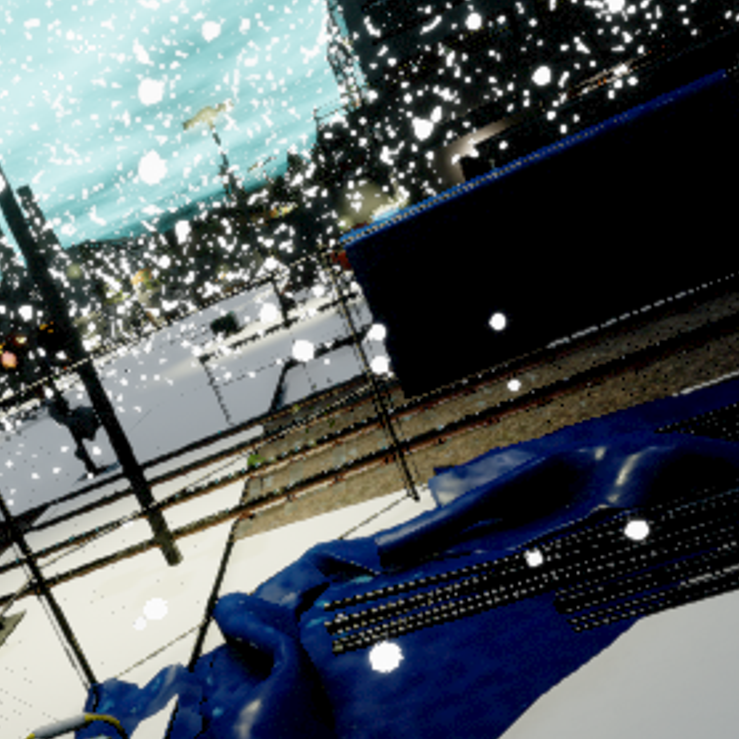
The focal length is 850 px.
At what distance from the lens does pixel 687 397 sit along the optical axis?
9.87 meters

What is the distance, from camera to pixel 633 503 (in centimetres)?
775

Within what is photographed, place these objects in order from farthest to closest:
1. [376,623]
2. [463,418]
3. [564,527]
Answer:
[463,418] > [564,527] > [376,623]

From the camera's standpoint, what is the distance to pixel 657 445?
315 inches

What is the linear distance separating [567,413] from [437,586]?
4.39 m

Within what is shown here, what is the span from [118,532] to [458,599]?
8167mm

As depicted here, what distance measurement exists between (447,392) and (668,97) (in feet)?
18.0

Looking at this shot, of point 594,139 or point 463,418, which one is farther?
point 463,418

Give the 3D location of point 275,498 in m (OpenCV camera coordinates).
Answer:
(-1.37, 1.89, 12.03)

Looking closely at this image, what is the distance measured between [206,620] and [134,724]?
5.93ft

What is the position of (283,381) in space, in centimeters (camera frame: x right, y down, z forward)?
(-256, 48, 2447)

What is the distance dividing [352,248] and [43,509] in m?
12.0

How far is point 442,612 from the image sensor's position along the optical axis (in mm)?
7130

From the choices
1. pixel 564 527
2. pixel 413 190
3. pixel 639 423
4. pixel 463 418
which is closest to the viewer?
pixel 564 527

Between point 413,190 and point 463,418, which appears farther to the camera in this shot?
point 413,190

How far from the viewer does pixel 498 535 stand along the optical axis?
26.8 feet

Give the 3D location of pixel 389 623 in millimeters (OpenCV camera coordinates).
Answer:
(160, 2198, 7175)

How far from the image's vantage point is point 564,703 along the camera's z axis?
5.60 m

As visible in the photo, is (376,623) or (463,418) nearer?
(376,623)

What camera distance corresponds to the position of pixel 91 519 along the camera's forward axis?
15474mm

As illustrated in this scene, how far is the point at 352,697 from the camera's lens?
20.9 feet

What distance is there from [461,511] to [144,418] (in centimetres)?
2041

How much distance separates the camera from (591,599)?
659 centimetres
